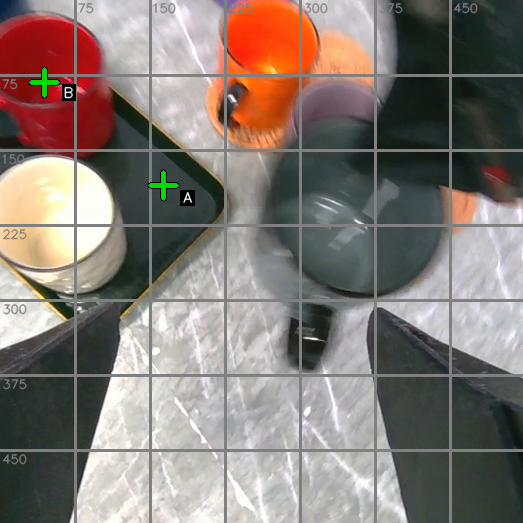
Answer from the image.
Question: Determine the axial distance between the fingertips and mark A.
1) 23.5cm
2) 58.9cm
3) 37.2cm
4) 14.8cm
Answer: 1

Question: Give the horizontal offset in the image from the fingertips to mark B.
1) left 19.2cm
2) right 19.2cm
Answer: 1

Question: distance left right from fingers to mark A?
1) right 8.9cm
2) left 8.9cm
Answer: 2

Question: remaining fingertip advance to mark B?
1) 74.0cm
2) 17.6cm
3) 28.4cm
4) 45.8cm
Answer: 3

